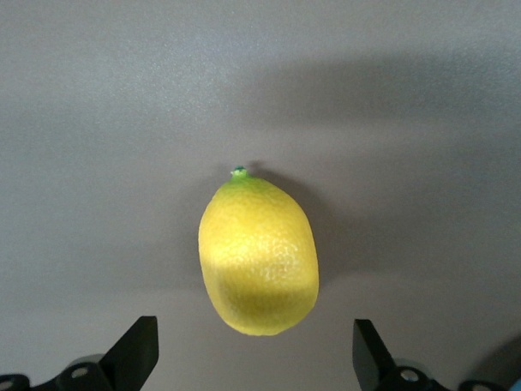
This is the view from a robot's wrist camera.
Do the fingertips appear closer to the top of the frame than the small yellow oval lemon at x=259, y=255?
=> no
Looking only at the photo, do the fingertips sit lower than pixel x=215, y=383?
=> no
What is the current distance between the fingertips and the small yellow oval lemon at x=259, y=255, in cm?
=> 4.2cm
